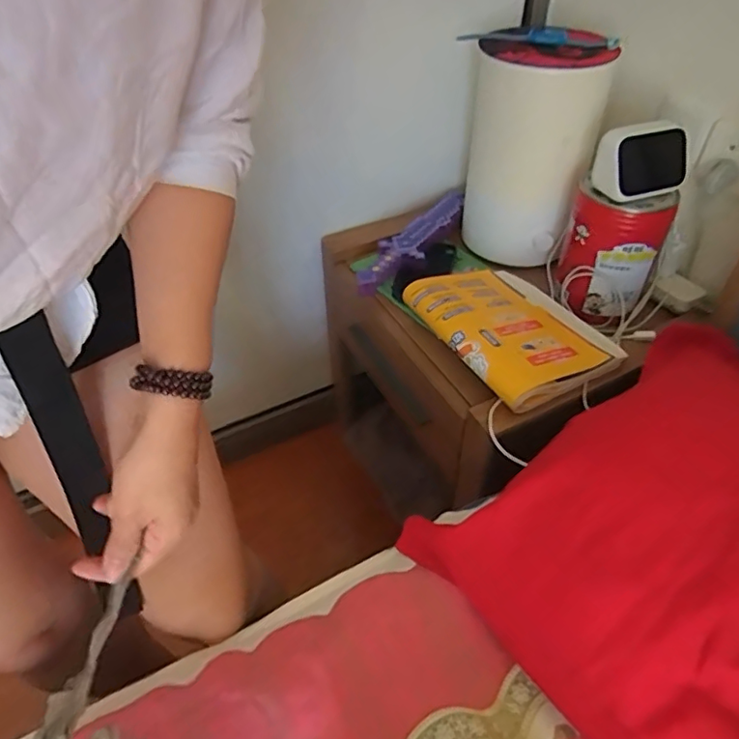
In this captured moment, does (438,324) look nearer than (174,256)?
No

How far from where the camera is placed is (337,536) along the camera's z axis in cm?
114.5

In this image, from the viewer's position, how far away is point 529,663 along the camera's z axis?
1.600 ft

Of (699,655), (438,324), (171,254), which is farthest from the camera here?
(438,324)

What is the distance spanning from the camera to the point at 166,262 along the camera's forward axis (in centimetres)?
38.0

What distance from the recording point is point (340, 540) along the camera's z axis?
1.141 meters

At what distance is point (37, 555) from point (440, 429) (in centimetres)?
49.0

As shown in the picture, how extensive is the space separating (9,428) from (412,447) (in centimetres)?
81.8

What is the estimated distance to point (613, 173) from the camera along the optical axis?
692mm

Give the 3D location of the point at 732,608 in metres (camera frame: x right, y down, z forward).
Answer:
(0.275, 0.180, 0.433)

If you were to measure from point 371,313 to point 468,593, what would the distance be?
1.505ft

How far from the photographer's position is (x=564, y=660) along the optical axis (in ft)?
1.561

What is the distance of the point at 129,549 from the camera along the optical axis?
38.7 cm

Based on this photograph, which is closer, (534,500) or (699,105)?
(534,500)

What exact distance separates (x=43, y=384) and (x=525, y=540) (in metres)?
0.411

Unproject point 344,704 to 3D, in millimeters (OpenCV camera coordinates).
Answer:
(-21, 278, 484)

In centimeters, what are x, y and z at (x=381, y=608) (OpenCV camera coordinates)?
(1.1, 22.3, 54.2)

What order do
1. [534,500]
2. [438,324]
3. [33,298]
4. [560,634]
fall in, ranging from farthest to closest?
[438,324]
[534,500]
[560,634]
[33,298]

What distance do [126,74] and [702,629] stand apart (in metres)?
0.523

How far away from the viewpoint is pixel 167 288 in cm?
38.2

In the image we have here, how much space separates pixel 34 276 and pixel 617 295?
28.27 inches

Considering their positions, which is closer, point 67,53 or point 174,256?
point 67,53

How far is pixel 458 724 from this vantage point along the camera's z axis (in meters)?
0.482
